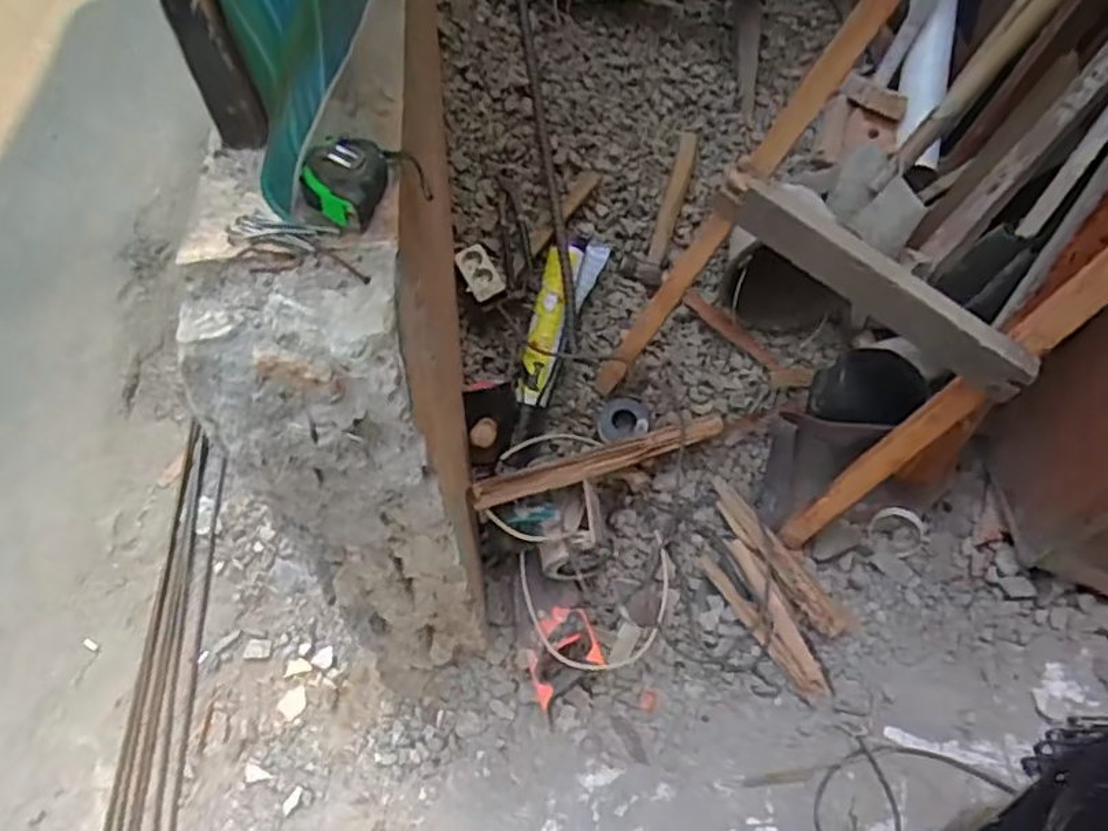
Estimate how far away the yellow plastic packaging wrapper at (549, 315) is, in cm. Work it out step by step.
Endpoints: (569, 246), (529, 406)
Actual span ~ 28.3 cm
Span in pixels = sqrt((569 - 529)**2 + (406 - 246)**2) = 165 px
Focal length ~ 780 px
Distance from the camera = focal length * actual span / span in pixels = 780 * 28.3 / 165 = 133.8 cm
